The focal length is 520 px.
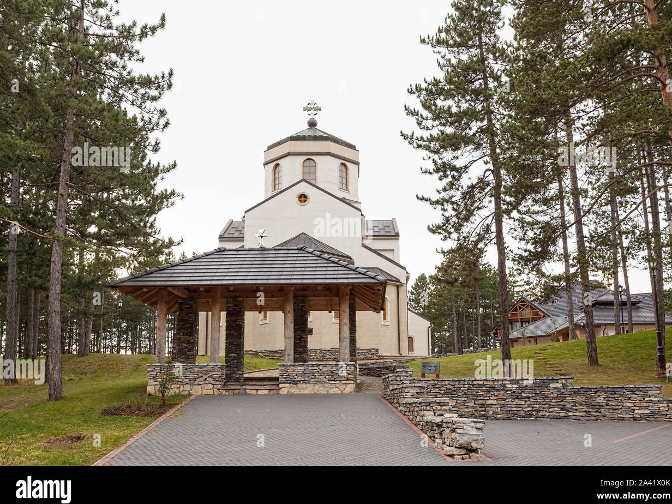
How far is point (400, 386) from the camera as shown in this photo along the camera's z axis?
520 inches

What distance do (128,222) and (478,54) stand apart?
14.4 metres

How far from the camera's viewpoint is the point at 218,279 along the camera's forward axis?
1614 cm

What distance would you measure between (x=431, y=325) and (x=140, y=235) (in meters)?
22.6

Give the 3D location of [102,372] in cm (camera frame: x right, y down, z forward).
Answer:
(-1113, 577, 2500)

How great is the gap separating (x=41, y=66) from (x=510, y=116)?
15.3 m

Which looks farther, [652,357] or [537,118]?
[652,357]

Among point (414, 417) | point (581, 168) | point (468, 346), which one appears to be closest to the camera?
point (414, 417)

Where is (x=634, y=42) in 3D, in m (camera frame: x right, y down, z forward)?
(7.23, -5.09, 12.55)

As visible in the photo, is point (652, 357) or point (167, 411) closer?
point (167, 411)

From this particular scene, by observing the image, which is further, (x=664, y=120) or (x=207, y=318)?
(x=207, y=318)

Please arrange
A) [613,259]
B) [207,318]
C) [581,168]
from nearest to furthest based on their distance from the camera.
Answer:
[613,259], [581,168], [207,318]

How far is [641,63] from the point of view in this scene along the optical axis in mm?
15177

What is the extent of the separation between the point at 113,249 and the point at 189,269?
8.18ft

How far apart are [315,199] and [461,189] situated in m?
12.4

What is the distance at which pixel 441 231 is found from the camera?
20806 mm

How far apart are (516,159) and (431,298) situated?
139 feet

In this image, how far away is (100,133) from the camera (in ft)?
54.1

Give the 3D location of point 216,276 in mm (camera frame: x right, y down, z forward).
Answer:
(-3716, 775, 16300)

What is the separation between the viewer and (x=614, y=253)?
55.2ft

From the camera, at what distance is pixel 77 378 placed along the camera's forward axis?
22969 millimetres

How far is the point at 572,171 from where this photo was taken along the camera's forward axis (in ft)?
69.9

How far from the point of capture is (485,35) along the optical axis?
20.1 meters
